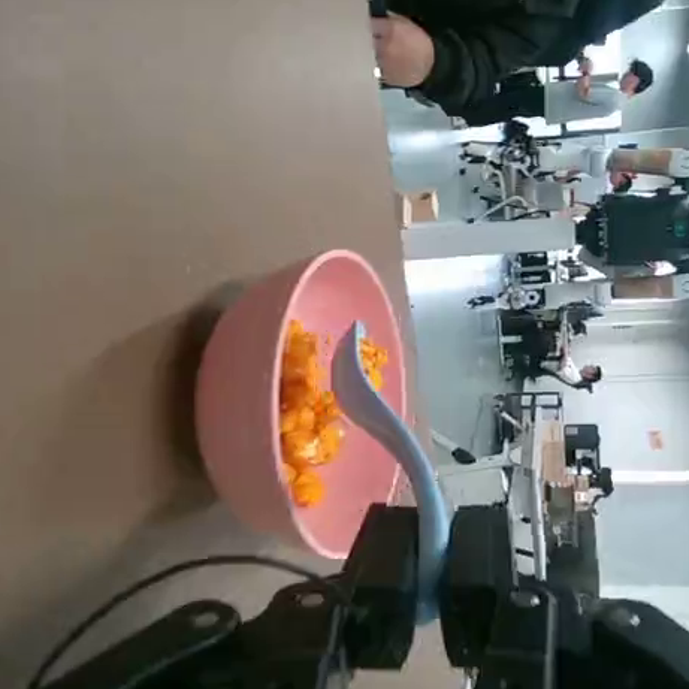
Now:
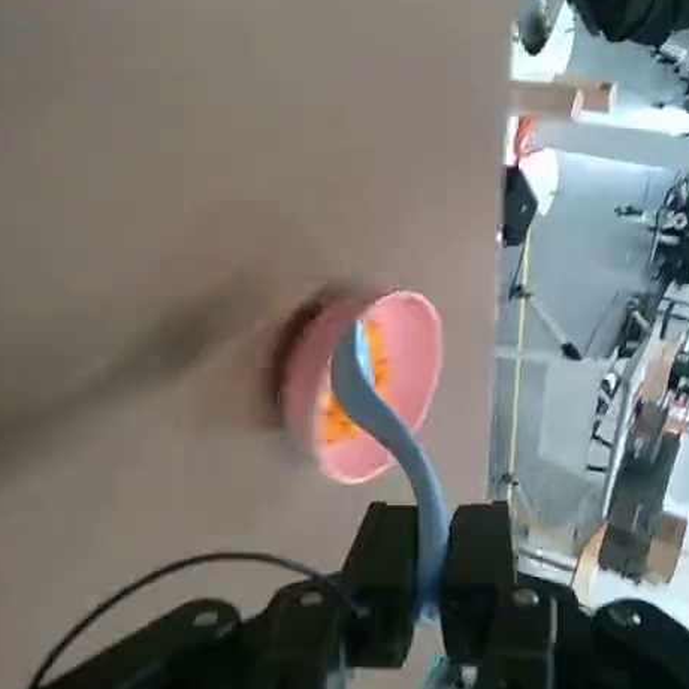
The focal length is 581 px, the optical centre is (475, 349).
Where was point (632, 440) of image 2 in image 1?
[550, 528]
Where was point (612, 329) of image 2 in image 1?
[486, 435]
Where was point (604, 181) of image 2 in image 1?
[442, 294]
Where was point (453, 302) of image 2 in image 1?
hidden
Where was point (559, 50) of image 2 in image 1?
hidden
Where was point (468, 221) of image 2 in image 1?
[375, 238]
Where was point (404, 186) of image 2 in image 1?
[303, 162]
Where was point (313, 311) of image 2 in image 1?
[220, 308]
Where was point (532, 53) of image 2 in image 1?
hidden
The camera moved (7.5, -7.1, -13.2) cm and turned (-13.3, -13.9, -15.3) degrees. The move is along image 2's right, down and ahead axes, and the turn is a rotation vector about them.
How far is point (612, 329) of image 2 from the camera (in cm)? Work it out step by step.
Match in image 1: (486, 435)
Lens distortion: small
Without the rotation = (486, 435) rotated by (13.3, 13.9, 15.3) degrees = (623, 320)
Parallax in x = 623 - 612 = 11 px
Pixels from centre = 623 - 475 = 148 px
Depth = (focal length × move right - pixels from centre × move ahead) / parallax = (581 × 7.5 - 148 × (-13.2)) / 11 = (4357.5 - (-1953.6)) / 11 = 6311.1 / 11 = 573.7 cm
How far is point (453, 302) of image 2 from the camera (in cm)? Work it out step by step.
Match in image 1: hidden, so can't triangulate
Depth ≈ 57.9 cm
